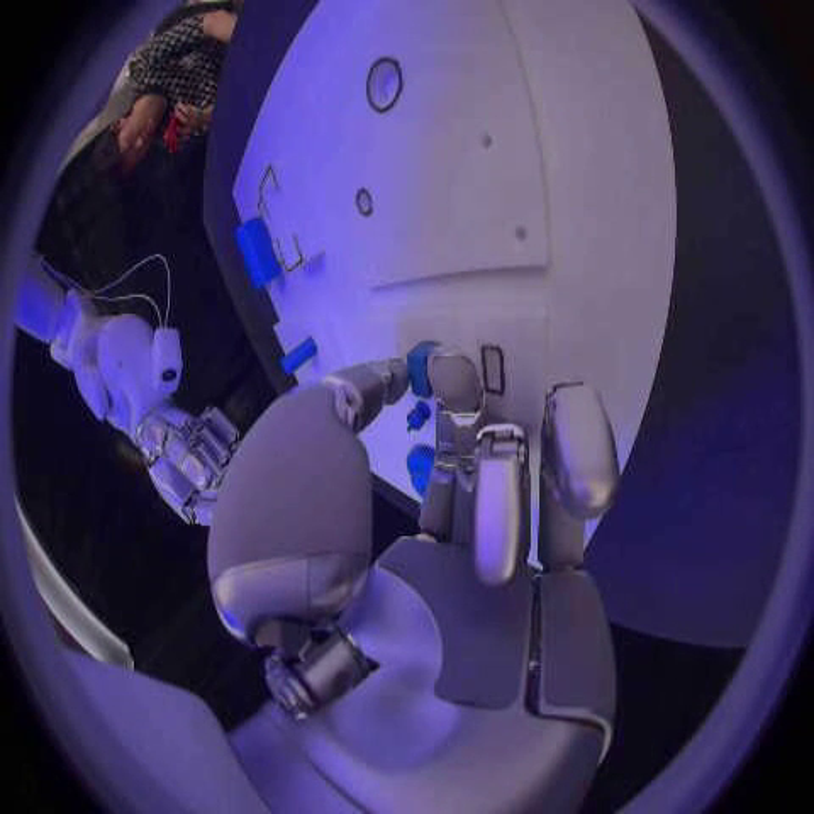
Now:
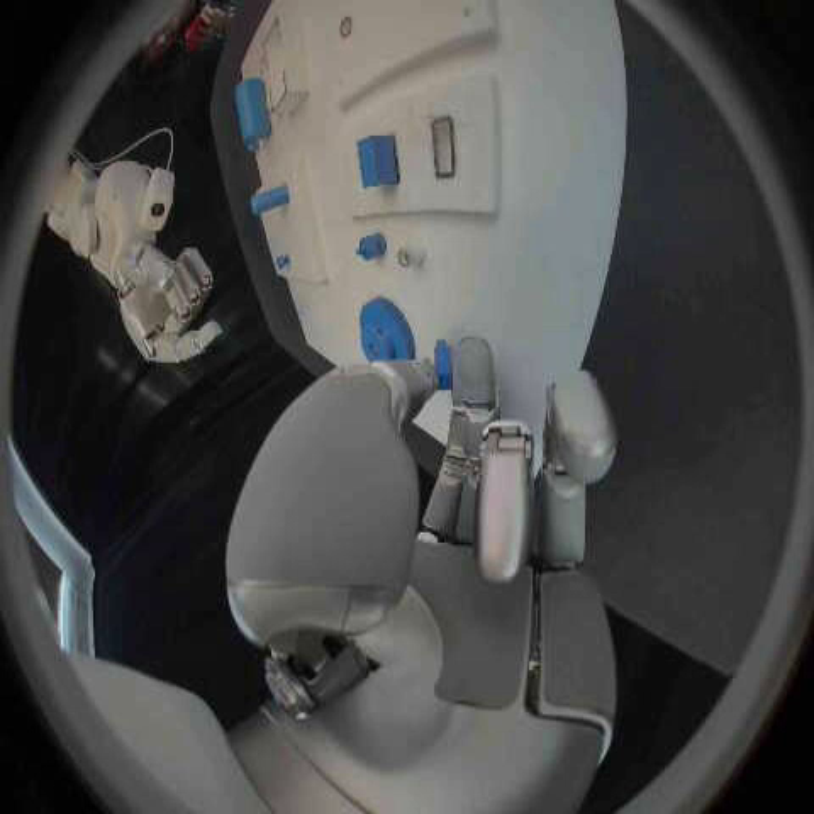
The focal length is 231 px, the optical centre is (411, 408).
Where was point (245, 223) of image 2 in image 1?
[256, 340]
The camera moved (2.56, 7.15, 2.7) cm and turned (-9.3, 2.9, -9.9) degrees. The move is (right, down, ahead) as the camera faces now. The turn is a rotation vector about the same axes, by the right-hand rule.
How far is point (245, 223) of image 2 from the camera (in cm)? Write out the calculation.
Same point in image 1: (256, 340)
Lens distortion: too large to triangulate
Depth ≈ 33.7 cm
